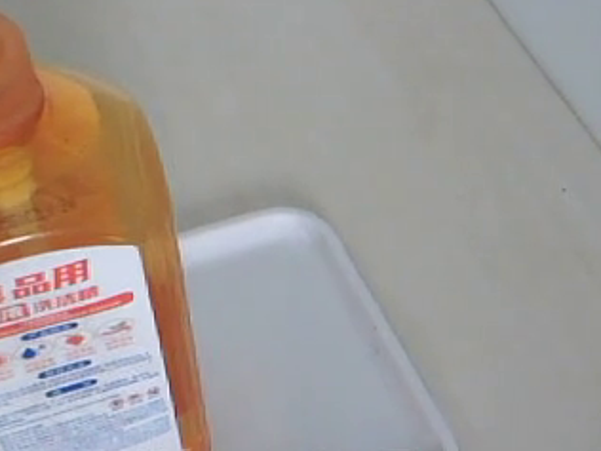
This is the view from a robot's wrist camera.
Query: In this image, which is closer: the point at x=2, y=385 or the point at x=550, y=391?
Result: The point at x=2, y=385.
Query: Work out how far the bottle at pixel x=35, y=313 is from the camera's viewpoint. (Unit: meters) Round it.
Result: Approx. 0.28 m.
Query: From where this photo was taken, how far away is the point at x=126, y=309 (meters)? Round it.
Result: Approx. 0.30 m.
Query: Q: distance between the point at x=6, y=92 and the bottle at pixel x=35, y=313 (meters)? Round it.
Result: Approx. 0.07 m.
Query: farther from camera: the point at x=21, y=2 or the point at x=579, y=431?
Result: The point at x=21, y=2.
Query: I'm wondering how far the point at x=21, y=2 is from the point at x=2, y=385. (Unit: meters) Round it.
Result: Approx. 0.44 m.
Query: How far away from the viewer does the point at x=204, y=37 sit (meters)? Round it.
Result: Approx. 0.66 m.
Query: Measure the straight-line distance from the point at x=204, y=37 to the point at x=126, y=309. (Unit: meters) Round it.
Result: Approx. 0.39 m.
